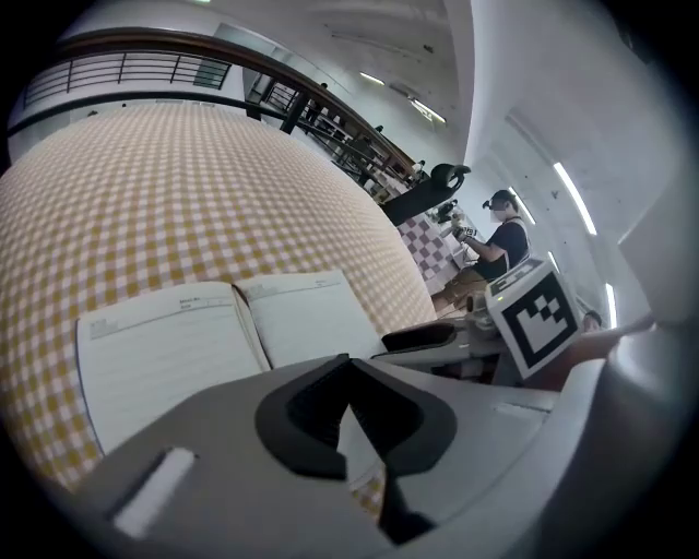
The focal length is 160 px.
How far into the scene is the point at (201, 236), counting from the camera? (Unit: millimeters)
144 mm
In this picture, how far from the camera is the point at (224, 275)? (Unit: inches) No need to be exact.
6 in
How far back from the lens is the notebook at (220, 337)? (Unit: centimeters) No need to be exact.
11 cm
